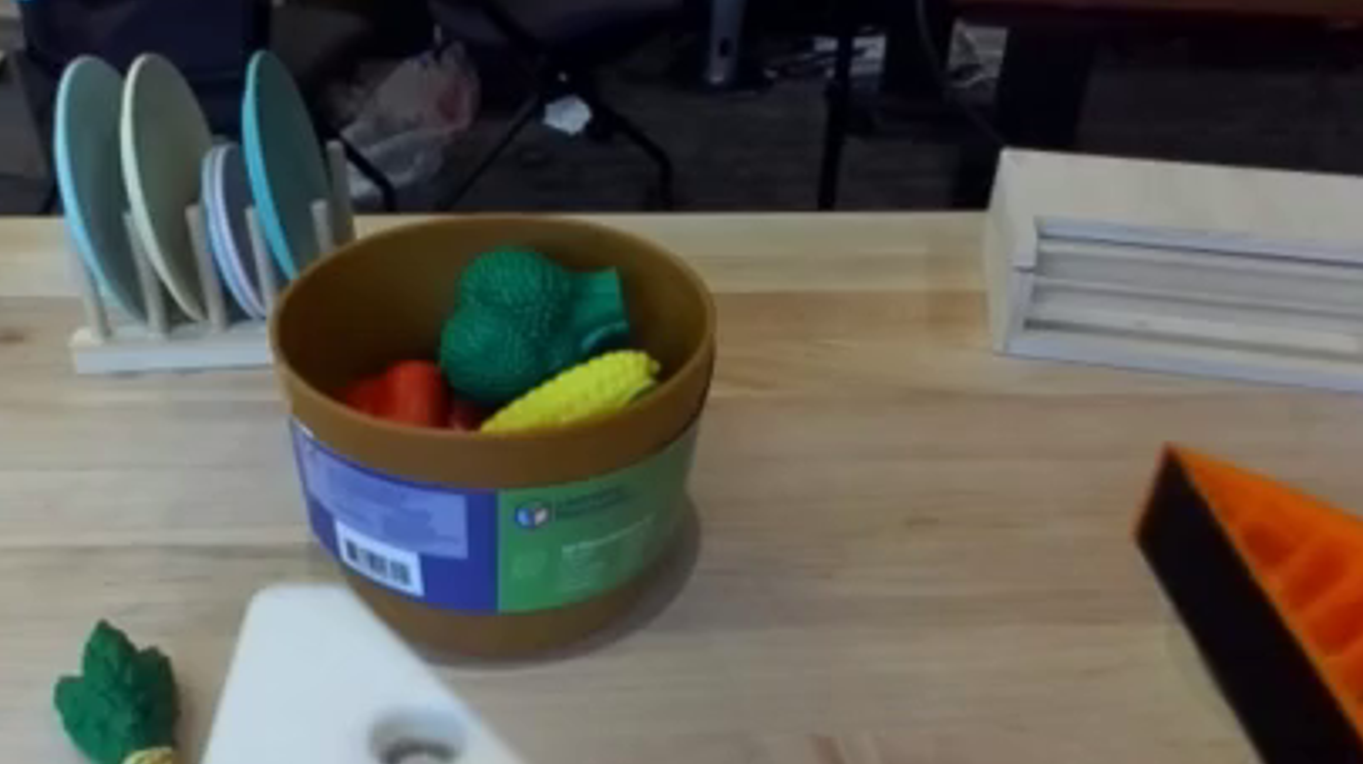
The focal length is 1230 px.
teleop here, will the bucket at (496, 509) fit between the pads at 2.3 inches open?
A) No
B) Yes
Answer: A
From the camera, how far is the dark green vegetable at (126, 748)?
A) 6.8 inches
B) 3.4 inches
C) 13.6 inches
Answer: C
